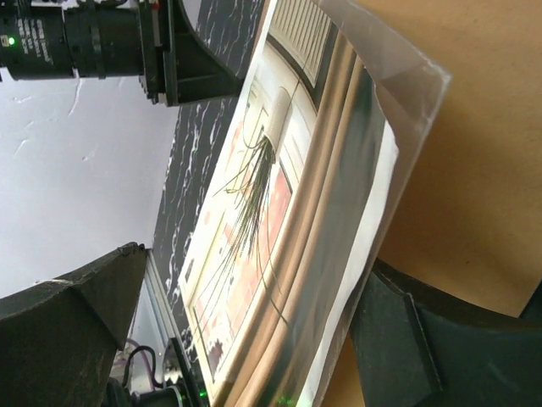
Next, the distance between pixel x=449, y=125 and pixel x=124, y=157. (Unit: cm) -> 51.2 centimeters
Next, the distance between pixel x=389, y=369 and pixel x=48, y=110. (Unit: cm) -> 55.8 centimeters
Next, the distance between pixel x=538, y=190 and pixel x=95, y=53. (Unit: cm) -> 31.0 centimeters
Estimate the camera's range to pixel x=48, y=110. (Unit: cm) -> 50.1 centimeters
